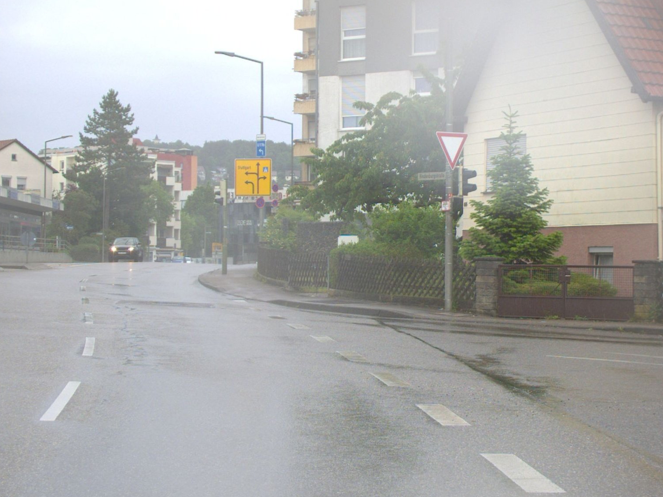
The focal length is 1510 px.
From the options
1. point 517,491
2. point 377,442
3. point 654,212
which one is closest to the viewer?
point 517,491

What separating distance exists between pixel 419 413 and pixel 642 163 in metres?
19.8

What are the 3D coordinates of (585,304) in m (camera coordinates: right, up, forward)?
(4.69, -1.03, 27.88)

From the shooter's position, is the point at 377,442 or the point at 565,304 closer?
the point at 377,442

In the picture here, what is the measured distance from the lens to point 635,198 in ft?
103

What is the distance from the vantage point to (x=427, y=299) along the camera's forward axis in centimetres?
3077

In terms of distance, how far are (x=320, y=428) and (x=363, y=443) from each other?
74 centimetres

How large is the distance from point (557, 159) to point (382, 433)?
23082mm

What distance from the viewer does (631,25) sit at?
31.4 m

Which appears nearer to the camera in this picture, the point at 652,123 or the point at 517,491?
the point at 517,491

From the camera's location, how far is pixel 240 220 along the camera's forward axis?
4932cm

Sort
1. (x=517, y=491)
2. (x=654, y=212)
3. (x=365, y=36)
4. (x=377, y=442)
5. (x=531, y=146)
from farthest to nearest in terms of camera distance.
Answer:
(x=365, y=36) → (x=531, y=146) → (x=654, y=212) → (x=377, y=442) → (x=517, y=491)

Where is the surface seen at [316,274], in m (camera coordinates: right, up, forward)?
(-0.37, -0.61, 36.24)

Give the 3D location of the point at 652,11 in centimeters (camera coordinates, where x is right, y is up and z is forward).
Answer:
(682, 501, 3210)

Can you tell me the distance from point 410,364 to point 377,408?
437cm

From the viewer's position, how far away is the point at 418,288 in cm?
3129

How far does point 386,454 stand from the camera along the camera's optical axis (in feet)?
34.3

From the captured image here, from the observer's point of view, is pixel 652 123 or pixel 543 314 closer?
pixel 543 314

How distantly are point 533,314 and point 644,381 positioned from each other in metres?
12.7

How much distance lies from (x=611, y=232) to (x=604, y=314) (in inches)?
197

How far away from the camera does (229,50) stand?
6050 centimetres

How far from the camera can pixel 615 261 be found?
107 feet

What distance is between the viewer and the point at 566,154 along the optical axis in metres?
33.6
